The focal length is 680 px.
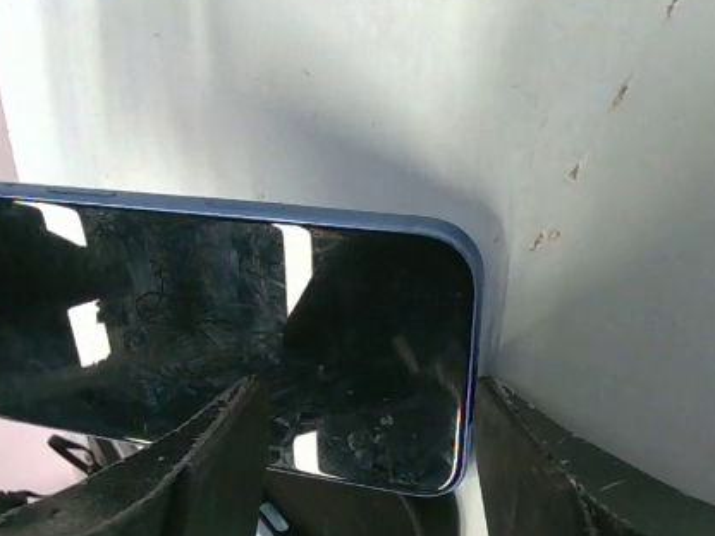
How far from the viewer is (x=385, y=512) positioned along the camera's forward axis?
0.193 metres

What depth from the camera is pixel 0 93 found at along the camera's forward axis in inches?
24.44

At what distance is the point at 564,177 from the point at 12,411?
16.4 centimetres

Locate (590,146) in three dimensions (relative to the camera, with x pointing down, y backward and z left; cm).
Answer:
(-2.0, -11.4, -4.0)

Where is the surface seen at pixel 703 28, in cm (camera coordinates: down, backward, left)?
(-3.4, -9.5, -4.9)

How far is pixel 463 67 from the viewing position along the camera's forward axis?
5.34 inches

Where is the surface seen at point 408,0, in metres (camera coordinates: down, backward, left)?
(-0.056, -0.145, -0.011)

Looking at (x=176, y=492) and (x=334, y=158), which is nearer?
(x=176, y=492)

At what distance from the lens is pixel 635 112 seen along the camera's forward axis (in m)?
0.106

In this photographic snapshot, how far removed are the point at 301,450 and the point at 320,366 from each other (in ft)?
0.086

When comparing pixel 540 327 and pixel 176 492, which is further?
pixel 540 327

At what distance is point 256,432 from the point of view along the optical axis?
0.428ft

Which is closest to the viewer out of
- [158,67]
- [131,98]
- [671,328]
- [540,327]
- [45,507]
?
[45,507]

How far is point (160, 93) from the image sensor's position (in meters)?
0.283

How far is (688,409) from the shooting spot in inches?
4.24

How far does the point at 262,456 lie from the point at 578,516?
78 mm

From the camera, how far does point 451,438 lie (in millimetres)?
151

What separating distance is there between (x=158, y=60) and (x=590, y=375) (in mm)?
221

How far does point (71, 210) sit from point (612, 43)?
12.2 centimetres

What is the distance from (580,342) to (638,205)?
1.16 inches

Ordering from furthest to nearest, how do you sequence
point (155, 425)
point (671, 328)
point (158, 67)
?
point (158, 67) > point (155, 425) > point (671, 328)

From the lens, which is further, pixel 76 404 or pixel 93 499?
pixel 76 404

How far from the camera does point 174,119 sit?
27.6 centimetres
